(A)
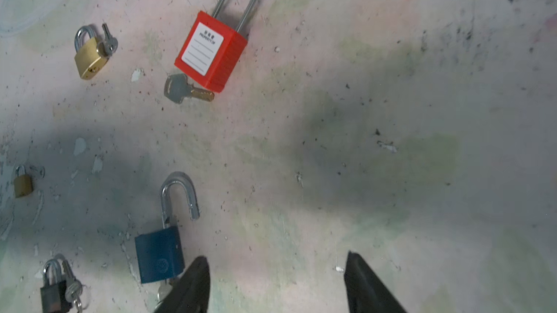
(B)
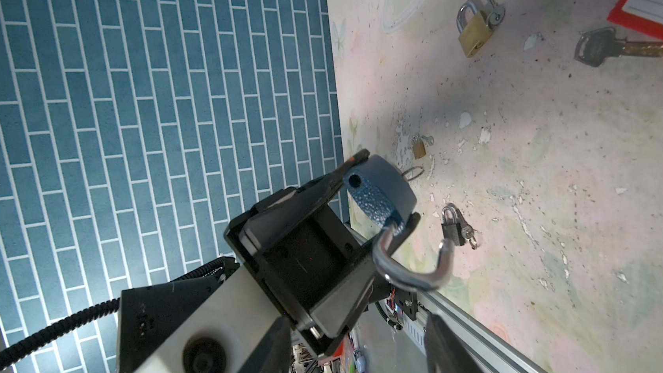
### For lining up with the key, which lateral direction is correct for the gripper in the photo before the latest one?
left

